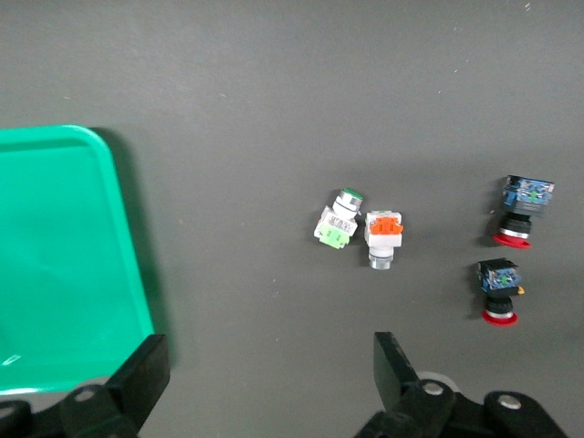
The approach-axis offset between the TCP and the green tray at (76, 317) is 0.287 meters.
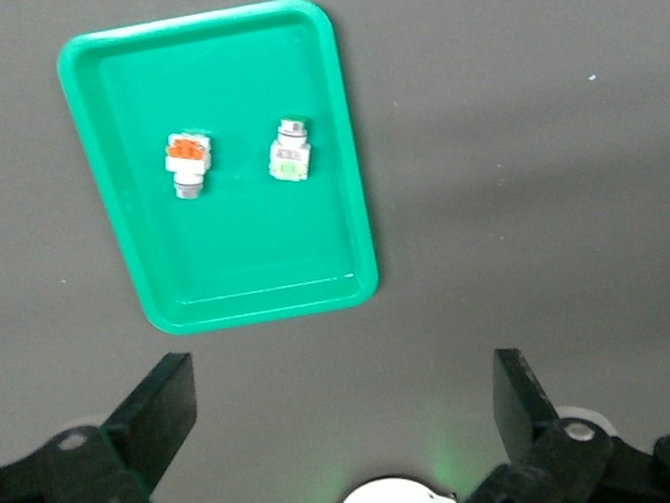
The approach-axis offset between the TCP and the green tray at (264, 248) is 0.417 meters.
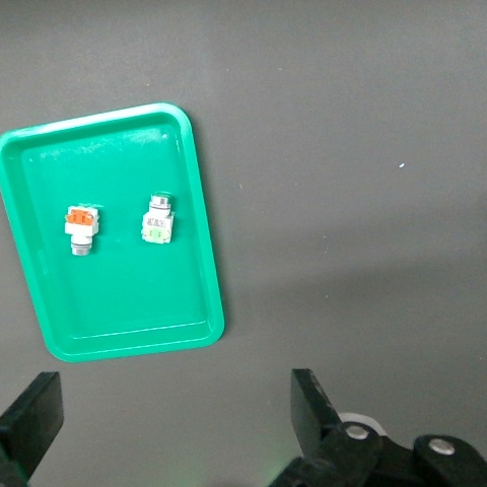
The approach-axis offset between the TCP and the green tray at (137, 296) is 0.408 meters.
